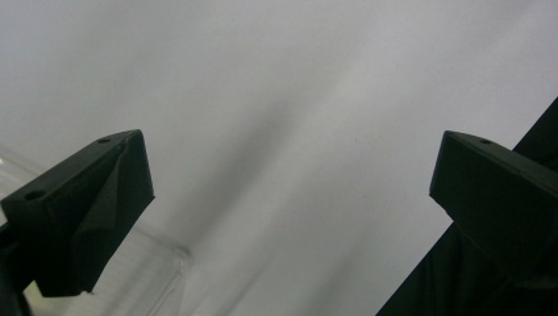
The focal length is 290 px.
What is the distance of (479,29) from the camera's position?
0.582ft

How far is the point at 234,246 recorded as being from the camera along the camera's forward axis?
0.589 ft

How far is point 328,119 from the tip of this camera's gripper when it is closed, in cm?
7.2

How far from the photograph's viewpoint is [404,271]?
20.8cm

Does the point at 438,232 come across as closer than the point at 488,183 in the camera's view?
No

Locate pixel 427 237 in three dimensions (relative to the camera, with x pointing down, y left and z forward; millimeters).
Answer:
(57, -106, 205)

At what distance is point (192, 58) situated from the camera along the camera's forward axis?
15.1 centimetres

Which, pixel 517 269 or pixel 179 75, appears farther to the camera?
pixel 179 75

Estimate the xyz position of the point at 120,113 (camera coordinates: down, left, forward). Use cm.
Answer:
(-2.4, 8.4, 15.1)

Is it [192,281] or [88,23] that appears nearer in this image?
[88,23]

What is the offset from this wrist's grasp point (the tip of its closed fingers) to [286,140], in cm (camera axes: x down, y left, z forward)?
(-0.6, 0.1, 6.3)

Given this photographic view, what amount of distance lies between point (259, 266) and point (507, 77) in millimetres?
206

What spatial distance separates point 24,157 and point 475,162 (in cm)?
19.8

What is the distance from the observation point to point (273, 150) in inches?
6.71

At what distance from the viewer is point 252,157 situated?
16.9 cm

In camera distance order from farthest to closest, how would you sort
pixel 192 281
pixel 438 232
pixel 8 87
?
1. pixel 438 232
2. pixel 192 281
3. pixel 8 87

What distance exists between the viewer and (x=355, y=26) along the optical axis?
16.3 centimetres

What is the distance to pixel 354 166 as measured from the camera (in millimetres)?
182

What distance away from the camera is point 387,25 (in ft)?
0.546

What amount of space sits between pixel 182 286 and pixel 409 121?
0.178 meters

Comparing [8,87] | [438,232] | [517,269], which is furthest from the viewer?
[438,232]

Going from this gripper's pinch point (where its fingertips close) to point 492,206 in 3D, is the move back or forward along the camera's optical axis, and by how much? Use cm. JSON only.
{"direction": "back", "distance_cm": 3.5}

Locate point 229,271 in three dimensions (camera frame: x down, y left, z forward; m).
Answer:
(0.073, 0.032, 0.183)

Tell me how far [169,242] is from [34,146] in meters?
0.086

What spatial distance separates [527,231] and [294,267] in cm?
14.6

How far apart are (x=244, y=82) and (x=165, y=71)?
4.2cm

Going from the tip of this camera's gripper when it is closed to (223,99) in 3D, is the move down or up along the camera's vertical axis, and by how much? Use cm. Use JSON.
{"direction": "up", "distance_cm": 2.8}
